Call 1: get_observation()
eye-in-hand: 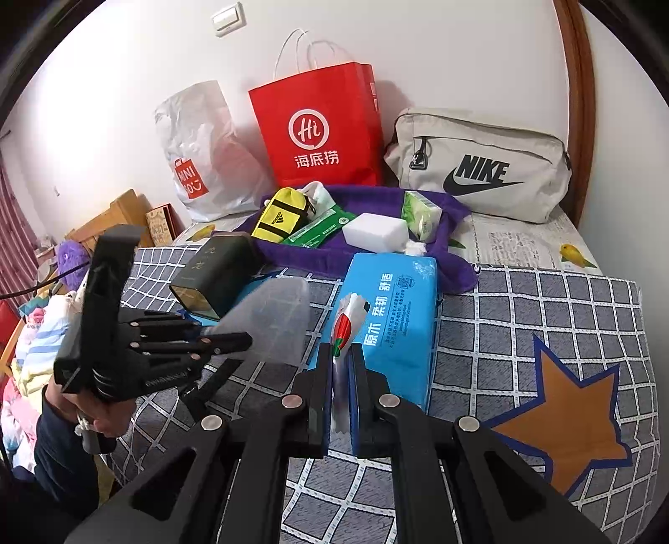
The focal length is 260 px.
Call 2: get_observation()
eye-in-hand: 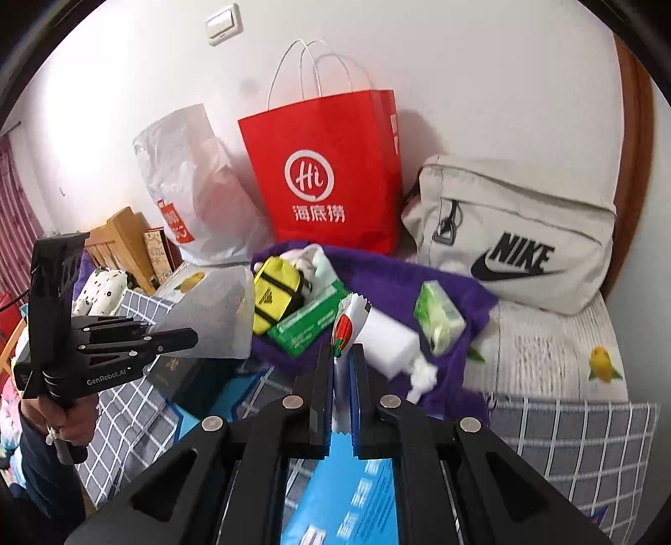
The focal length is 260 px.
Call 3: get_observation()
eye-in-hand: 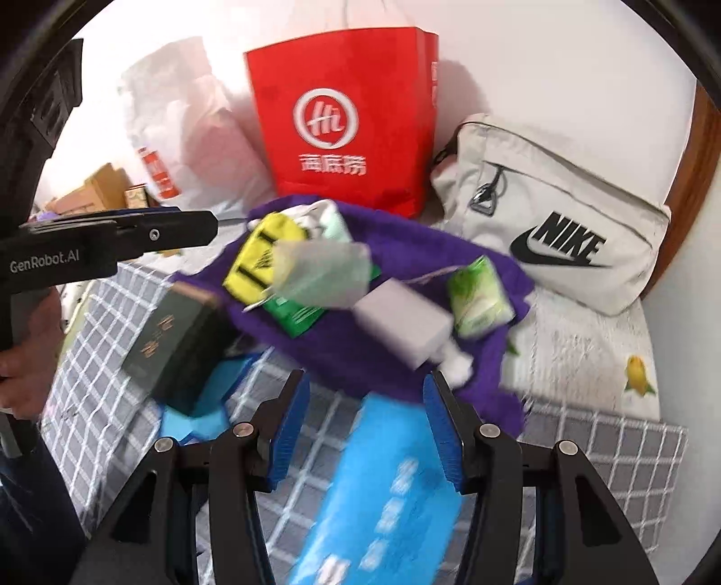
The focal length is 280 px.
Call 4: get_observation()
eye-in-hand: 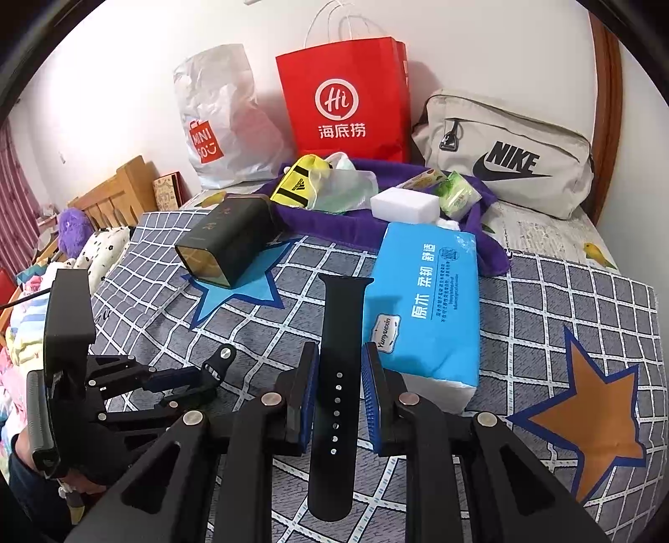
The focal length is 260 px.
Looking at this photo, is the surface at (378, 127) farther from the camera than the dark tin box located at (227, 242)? Yep
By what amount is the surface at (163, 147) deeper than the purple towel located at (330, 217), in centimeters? 37.8 cm
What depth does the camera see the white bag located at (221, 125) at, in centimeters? 39.0 cm
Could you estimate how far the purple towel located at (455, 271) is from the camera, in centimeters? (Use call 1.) 27.6 cm
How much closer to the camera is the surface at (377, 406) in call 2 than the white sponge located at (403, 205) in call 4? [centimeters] 22.4 cm
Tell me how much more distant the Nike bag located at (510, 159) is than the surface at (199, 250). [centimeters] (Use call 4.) 5.6 cm
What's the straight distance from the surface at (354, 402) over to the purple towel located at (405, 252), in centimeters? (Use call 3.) 19.4 cm
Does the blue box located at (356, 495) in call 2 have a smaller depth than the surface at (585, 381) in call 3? Yep
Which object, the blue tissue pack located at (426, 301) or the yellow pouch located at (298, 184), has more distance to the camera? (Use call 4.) The yellow pouch
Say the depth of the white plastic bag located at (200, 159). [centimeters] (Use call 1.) 42.7 cm
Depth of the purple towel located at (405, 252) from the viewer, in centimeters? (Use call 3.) 34.1 cm
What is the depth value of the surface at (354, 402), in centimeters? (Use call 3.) 23.8 cm
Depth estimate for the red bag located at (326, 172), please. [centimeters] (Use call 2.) 34.9 cm
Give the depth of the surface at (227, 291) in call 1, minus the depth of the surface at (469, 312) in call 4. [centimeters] 16.5 cm
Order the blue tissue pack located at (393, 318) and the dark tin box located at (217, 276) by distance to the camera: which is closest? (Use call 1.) The blue tissue pack
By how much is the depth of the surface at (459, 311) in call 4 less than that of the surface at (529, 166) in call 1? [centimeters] 15.6 cm
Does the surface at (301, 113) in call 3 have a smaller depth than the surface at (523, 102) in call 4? Yep
